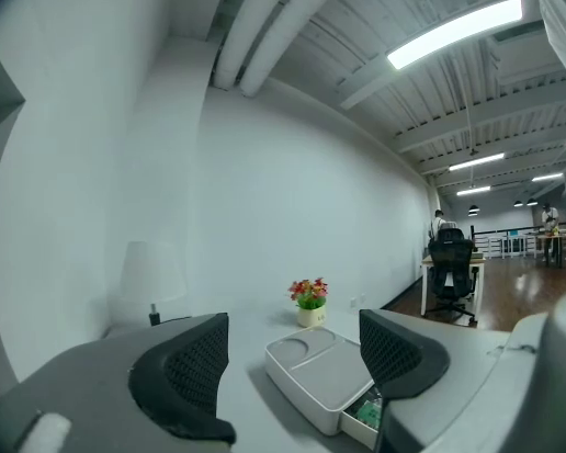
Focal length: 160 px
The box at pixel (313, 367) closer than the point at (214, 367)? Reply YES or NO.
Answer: NO.
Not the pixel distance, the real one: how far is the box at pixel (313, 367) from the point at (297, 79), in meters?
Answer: 2.144m.
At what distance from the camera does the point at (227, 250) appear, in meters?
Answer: 1.042m.
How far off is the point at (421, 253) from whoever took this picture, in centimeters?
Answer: 297.4cm.
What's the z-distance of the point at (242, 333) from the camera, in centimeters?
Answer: 58.0cm.
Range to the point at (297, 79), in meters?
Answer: 1.386m.
